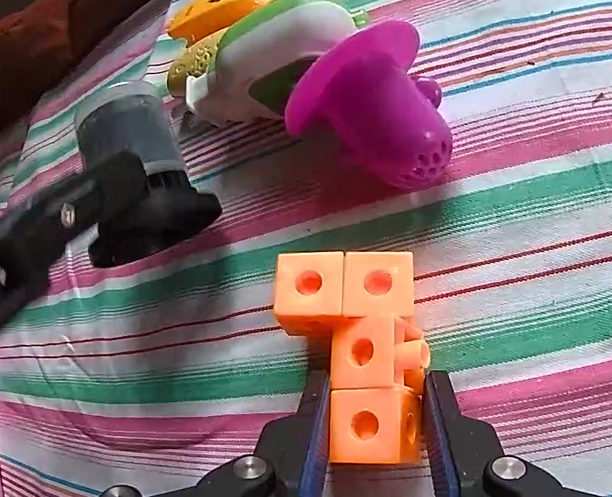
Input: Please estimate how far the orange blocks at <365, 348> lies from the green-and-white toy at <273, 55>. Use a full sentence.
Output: The direct distance between the orange blocks at <365, 348> and the green-and-white toy at <273, 55> works out to 10.6 centimeters.
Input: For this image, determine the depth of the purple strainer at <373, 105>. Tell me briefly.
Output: The depth of the purple strainer at <373, 105> is 13.2 centimeters.
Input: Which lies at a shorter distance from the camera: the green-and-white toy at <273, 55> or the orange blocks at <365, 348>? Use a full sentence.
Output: Between the orange blocks at <365, 348> and the green-and-white toy at <273, 55>, the nearer to the camera turns out to be the orange blocks.
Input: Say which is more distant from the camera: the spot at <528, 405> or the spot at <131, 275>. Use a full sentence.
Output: Checking the spot at <528, 405> against the spot at <131, 275>, the farther from the camera turns out to be the spot at <131, 275>.
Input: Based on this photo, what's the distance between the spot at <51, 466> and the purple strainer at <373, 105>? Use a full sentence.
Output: The actual distance between the spot at <51, 466> and the purple strainer at <373, 105> is close to 24.5 centimeters.
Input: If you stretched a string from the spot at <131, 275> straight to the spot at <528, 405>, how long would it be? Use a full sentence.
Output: The spot at <131, 275> and the spot at <528, 405> are 18.3 centimeters apart.
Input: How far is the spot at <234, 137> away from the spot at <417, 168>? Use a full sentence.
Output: The spot at <234, 137> and the spot at <417, 168> sit about 10.6 centimeters from each other.
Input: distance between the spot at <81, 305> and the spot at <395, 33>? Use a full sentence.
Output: The actual distance between the spot at <81, 305> and the spot at <395, 33> is close to 20.7 centimeters.
